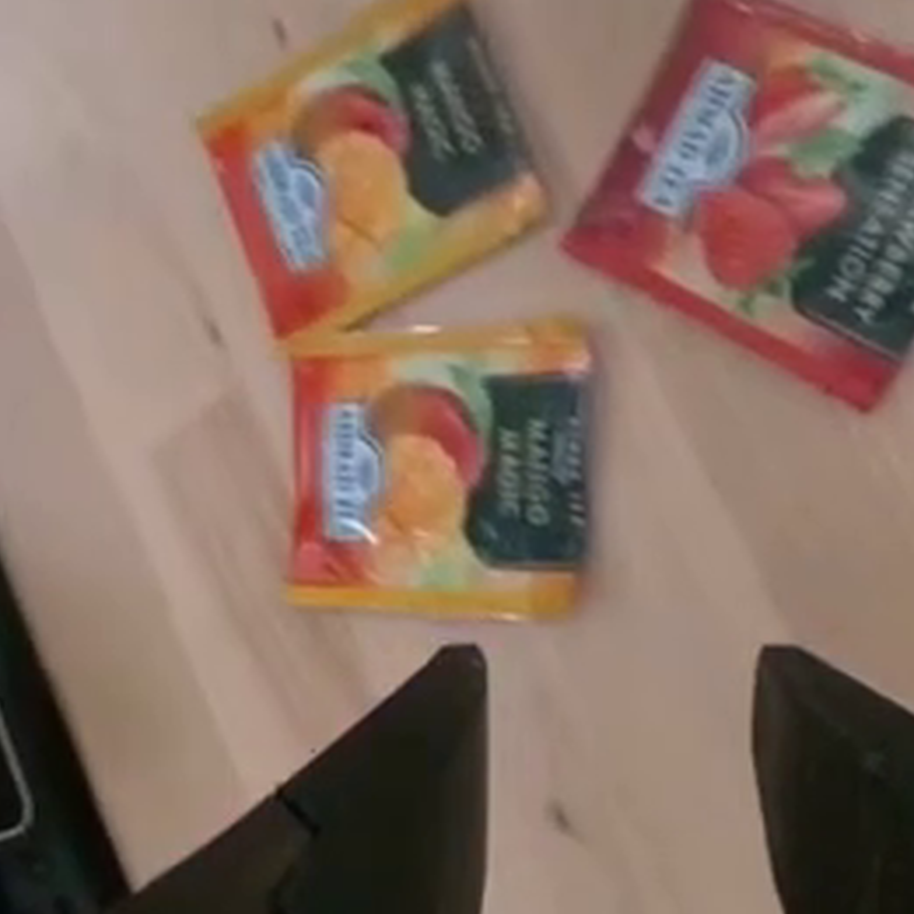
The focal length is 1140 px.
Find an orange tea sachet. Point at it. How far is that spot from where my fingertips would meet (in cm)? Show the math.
Where the fingertips would meet: pixel (649, 700), depth ≈ 10.9 cm
Orange tea sachet: pixel (442, 411), depth ≈ 25.8 cm
Forward = object depth - fingertip depth = 25.8 - 10.9 = 14.9 cm
Right of the fingertips ≈ -3.2 cm
Down from the fingertips ≈ -4.0 cm
Distance = sqrt(forward^2 + right^2 + down^2) = sqrt(14.9^2 + (-3.2)^2 + (-4.0)^2) = 15.8 cm
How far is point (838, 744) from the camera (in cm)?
8.5
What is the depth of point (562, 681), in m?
0.25
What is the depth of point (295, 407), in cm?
27.4
